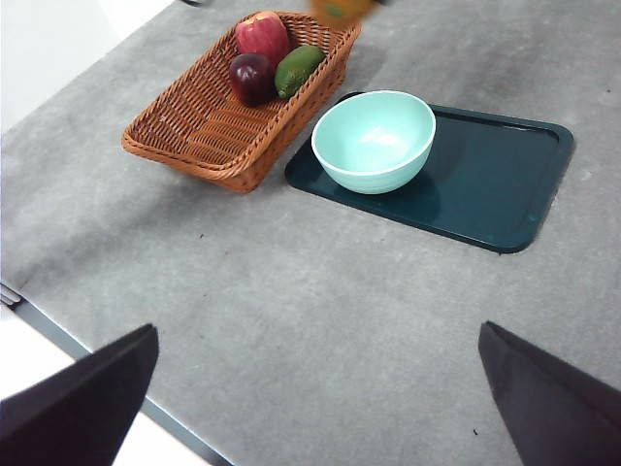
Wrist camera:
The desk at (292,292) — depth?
I'd say 40.2 centimetres.
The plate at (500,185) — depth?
I'd say 41.5 centimetres.
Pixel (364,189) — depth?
I'd say 42.1 centimetres.
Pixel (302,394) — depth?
I'd say 34.4 centimetres.
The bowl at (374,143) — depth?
I'd say 47.2 centimetres.
